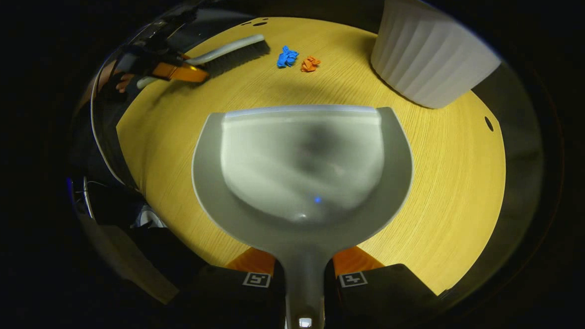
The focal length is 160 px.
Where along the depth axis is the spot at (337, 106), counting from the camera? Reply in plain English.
Roughly 16.0 centimeters from the viewpoint.
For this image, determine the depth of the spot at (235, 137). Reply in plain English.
It's about 17.4 centimeters away.
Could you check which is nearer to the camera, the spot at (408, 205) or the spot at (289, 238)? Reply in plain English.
The spot at (289, 238) is nearer.
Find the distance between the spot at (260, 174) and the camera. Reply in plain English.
I'd say 16.4 centimeters.
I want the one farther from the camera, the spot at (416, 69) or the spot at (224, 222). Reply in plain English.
That would be the spot at (416, 69).
